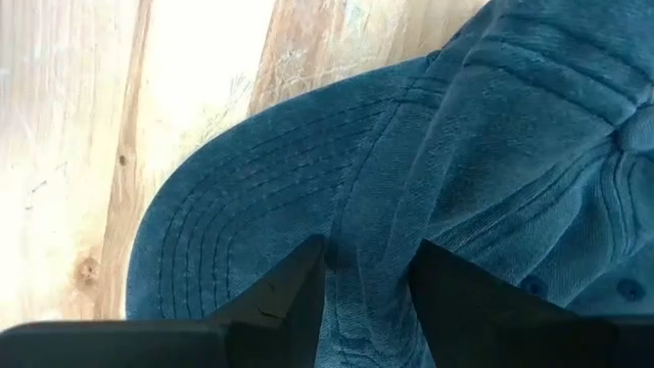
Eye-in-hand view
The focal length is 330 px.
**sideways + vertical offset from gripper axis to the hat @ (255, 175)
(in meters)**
The gripper should go 0.036 meters to the left and 0.020 meters up.

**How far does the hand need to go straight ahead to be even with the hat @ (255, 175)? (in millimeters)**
12 millimeters ahead.

